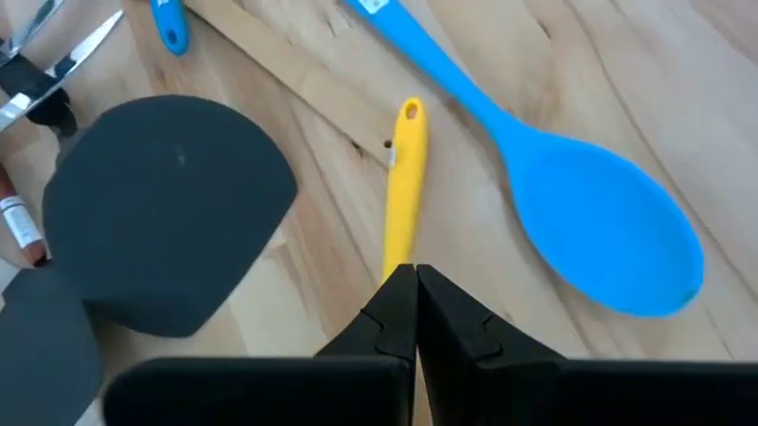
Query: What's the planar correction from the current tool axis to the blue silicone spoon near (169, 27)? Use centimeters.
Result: 13.8 cm left and 8.1 cm up.
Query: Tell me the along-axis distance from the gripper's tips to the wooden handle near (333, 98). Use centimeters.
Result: About 12.9 cm.
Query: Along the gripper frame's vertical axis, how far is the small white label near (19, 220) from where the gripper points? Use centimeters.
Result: 3.0 cm down.
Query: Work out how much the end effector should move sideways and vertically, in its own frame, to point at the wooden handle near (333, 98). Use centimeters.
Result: 3.7 cm left and 4.1 cm up.
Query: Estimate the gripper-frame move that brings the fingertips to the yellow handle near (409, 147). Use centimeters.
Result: 0.4 cm right, 2.0 cm up and 9.3 cm forward.
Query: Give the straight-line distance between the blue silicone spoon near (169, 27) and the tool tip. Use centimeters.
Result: About 22.7 cm.
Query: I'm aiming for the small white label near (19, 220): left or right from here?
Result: Left.
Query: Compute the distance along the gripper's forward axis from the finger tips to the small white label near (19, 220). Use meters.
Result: About 0.121 m.
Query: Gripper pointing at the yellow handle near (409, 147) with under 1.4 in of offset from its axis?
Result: Yep.
